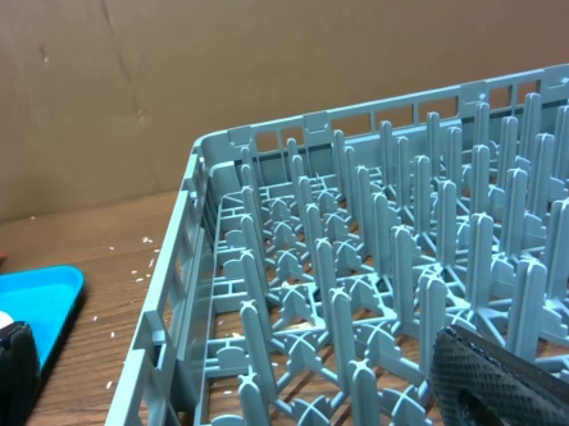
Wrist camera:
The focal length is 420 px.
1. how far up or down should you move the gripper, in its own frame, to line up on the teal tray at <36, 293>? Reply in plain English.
The up/down offset of the teal tray at <36, 293> from the tool axis, in the gripper's frame, is 21.9 cm down.
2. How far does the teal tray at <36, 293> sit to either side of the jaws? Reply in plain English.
The left/right gap between the gripper fingers and the teal tray at <36, 293> measures 21.9 cm to the left.
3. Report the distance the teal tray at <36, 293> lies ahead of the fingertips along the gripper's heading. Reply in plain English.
Moving straight along its axis, the tool tip reaches the level of the teal tray at <36, 293> after 29.7 cm.
